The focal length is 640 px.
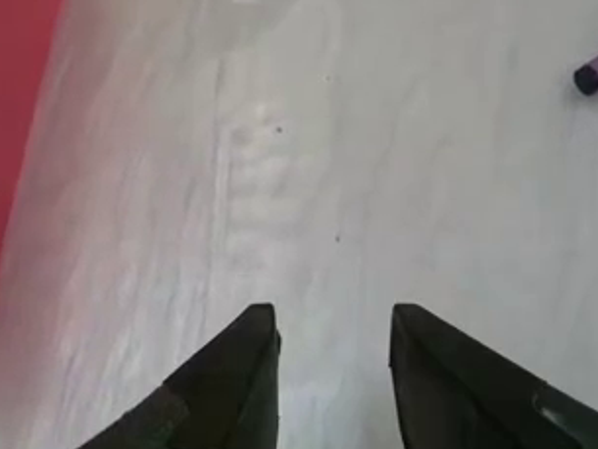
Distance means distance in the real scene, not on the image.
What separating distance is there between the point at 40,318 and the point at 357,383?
0.092m

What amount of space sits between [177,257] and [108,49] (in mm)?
82

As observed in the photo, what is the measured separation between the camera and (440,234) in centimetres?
17.5

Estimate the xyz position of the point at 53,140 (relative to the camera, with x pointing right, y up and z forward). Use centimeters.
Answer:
(-7.9, 2.7, 20.2)

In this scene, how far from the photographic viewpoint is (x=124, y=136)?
0.655 feet

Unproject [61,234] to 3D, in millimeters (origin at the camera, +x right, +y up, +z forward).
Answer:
(-72, -3, 189)

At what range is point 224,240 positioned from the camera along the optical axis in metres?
0.182

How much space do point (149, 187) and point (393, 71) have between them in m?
0.082

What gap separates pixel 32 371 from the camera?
0.173 m

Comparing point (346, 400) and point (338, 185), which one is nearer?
point (346, 400)

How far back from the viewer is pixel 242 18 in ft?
0.697

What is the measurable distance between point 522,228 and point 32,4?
0.163 m

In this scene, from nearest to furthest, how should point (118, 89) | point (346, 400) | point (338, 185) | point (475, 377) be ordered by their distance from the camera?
point (475, 377) → point (346, 400) → point (338, 185) → point (118, 89)

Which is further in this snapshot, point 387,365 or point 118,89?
point 118,89

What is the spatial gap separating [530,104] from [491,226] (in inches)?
1.59

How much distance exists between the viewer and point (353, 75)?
198 millimetres

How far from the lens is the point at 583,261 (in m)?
0.167

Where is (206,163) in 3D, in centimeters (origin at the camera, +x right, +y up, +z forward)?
(-2.8, 1.8, 19.2)

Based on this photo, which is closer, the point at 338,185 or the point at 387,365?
the point at 387,365

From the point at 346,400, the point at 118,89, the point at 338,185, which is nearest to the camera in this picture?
the point at 346,400

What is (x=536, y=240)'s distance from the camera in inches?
6.70

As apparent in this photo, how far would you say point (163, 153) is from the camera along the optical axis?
0.195 m

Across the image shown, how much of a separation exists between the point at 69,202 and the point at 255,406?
0.135 m
